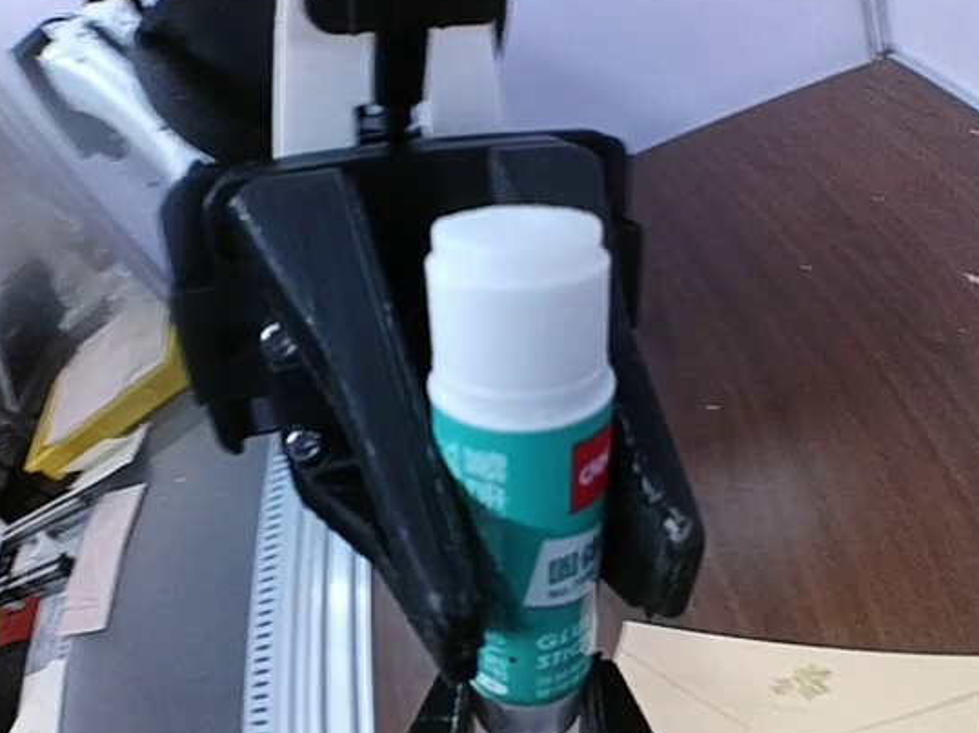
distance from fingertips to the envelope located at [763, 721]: 27 centimeters
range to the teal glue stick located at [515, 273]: 5 centimeters
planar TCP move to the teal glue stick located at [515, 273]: 0 centimeters to the left / 7 centimeters up
